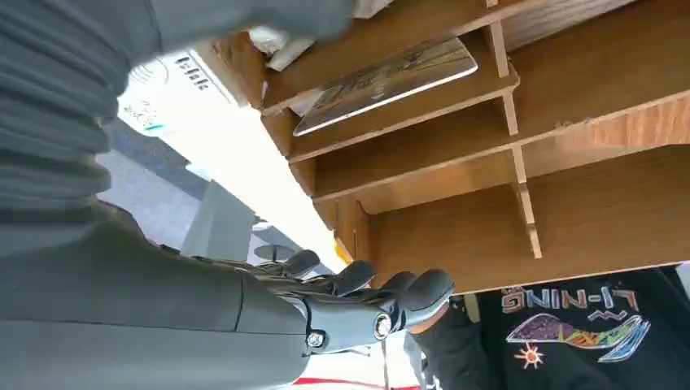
range to the point at (441,54):
9.9 centimetres.
the point at (505,193) distance from lens:
19.1 centimetres.
the point at (599,176) vs the point at (284,47) nearer camera:
The point at (284,47).
the point at (315,197) distance from lens:
16.5 centimetres.
lens-to-point at (609,267) distance:
15.4 centimetres.
